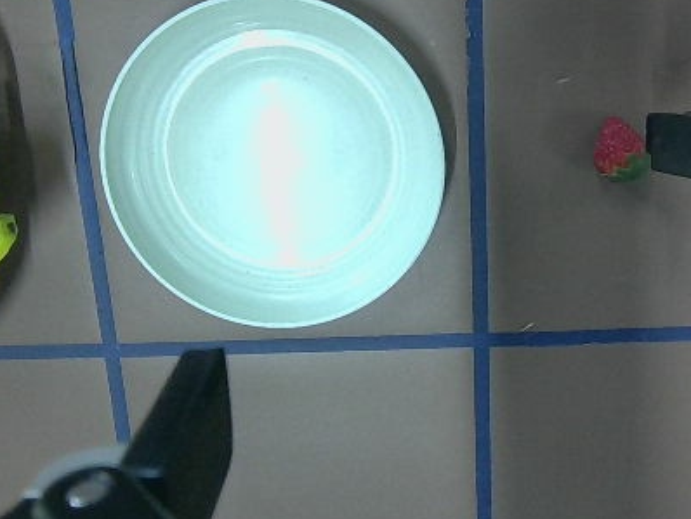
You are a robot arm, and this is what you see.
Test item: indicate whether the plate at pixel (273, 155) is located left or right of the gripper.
left

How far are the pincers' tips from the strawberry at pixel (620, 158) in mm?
318

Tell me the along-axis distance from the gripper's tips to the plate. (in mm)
321

